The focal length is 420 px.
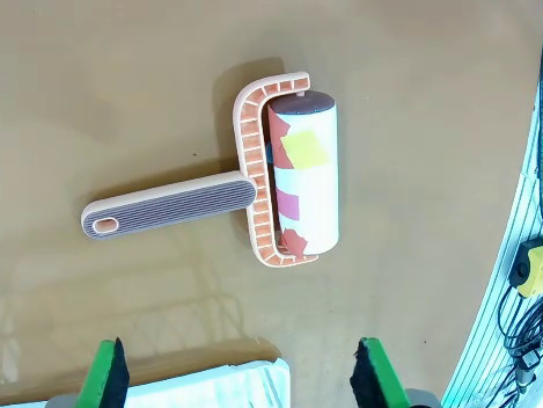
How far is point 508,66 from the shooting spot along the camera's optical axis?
0.318 meters

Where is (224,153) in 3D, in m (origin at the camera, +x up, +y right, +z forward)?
(0.034, -0.031, 0.276)

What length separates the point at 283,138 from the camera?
0.245 metres

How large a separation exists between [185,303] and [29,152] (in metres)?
0.168

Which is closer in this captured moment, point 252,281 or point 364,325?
point 252,281

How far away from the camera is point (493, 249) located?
1.415 ft

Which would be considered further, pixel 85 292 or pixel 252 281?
pixel 252 281

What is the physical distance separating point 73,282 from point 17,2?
19.7 cm

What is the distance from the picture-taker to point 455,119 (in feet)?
1.068

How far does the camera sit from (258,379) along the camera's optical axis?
37.5 cm

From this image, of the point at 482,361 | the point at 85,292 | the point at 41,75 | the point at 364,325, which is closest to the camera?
the point at 41,75

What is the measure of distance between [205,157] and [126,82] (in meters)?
0.071

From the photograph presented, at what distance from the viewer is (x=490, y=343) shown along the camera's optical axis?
0.761 m

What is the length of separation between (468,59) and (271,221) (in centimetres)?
20.5

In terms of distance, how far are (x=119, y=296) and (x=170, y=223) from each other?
83 millimetres

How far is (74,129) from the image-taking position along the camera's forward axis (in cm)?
23.5

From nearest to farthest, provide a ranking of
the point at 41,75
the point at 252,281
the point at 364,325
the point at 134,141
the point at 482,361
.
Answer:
the point at 41,75 < the point at 134,141 < the point at 252,281 < the point at 364,325 < the point at 482,361

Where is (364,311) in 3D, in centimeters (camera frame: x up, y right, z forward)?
(-10.5, 9.3, 40.2)

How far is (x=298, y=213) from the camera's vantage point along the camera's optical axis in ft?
0.891

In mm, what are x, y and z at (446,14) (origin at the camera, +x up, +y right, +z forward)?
(144, 132, 277)

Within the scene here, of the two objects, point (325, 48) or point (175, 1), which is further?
point (325, 48)

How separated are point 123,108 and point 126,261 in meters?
0.112

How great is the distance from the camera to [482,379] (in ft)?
2.719
